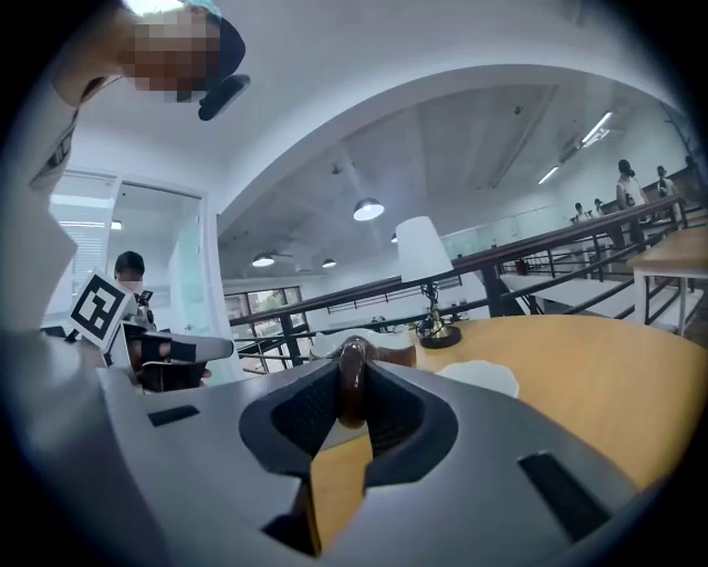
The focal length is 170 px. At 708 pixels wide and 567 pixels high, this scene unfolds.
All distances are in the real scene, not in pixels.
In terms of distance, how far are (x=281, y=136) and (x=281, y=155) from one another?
0.809 feet

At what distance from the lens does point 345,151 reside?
8.528ft

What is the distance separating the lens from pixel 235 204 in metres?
1.40

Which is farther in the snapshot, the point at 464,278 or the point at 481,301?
the point at 464,278

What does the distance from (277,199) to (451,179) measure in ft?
15.40

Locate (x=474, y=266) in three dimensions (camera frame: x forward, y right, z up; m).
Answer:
(0.665, 0.547, 0.066)

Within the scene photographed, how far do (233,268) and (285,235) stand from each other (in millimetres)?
1787

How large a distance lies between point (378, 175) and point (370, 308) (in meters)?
4.66

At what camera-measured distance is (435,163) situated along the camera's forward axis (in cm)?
326.9

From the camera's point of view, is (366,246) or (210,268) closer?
(210,268)

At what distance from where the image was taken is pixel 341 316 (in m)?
7.06

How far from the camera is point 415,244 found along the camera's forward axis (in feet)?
1.44

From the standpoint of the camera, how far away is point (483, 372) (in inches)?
6.29

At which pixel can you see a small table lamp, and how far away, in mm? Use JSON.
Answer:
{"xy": [426, 271], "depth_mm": 416}

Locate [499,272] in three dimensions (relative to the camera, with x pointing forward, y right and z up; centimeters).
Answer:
(436.1, 465.9, 25.0)

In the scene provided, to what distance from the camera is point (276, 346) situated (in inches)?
188.40

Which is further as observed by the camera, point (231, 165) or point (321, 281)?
point (321, 281)

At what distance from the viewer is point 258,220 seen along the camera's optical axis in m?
3.69
